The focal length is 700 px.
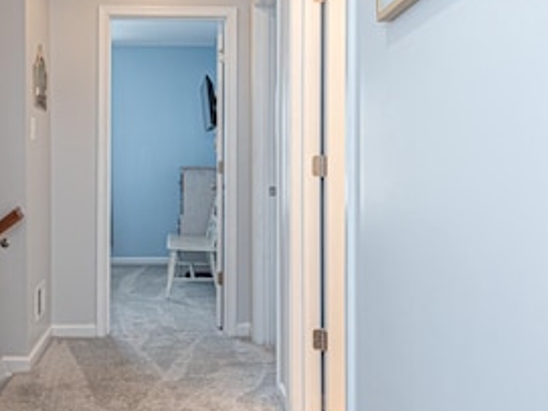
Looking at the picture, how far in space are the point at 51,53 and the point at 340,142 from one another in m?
2.04

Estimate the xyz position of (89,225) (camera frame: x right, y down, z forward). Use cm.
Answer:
(-110, 12, 405)

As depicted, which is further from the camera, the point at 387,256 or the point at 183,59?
the point at 183,59

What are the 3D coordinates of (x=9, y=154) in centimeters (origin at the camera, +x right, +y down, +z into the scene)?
(-134, -26, 336)

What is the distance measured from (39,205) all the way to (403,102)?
8.83 ft

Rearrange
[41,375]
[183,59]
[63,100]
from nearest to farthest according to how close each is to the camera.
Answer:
[41,375], [63,100], [183,59]

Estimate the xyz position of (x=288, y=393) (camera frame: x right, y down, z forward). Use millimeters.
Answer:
(45, 763, 2903)

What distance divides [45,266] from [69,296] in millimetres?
284

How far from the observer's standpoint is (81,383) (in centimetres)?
320

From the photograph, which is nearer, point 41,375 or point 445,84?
point 445,84

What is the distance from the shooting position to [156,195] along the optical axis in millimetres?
7267

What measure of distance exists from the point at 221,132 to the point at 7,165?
1385 millimetres

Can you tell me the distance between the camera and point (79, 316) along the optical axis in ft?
13.3

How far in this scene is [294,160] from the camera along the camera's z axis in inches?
113

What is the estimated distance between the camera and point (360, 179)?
1847 mm

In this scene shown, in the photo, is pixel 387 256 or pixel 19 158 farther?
pixel 19 158

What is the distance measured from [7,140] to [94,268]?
3.44 feet

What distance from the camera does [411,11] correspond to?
1.49 meters

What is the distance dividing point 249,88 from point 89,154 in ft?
3.39

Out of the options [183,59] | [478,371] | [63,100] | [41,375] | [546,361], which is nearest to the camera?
[546,361]

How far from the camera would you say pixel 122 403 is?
116 inches

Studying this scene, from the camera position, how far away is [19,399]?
2.94 metres

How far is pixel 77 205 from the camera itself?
13.3 ft
